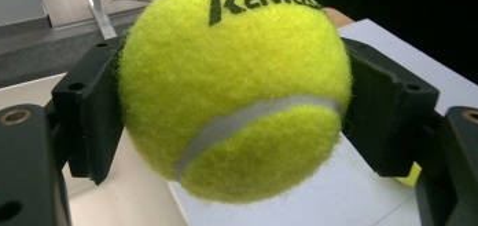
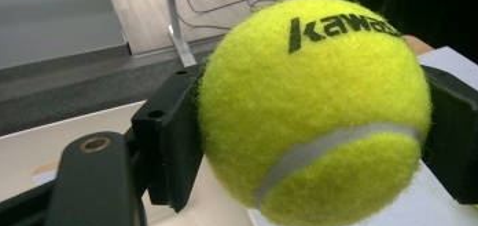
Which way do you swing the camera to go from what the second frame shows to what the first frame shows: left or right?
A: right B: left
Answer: A: right
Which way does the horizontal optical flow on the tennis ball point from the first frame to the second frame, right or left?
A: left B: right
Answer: B: right
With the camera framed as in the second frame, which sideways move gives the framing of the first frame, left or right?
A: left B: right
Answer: B: right
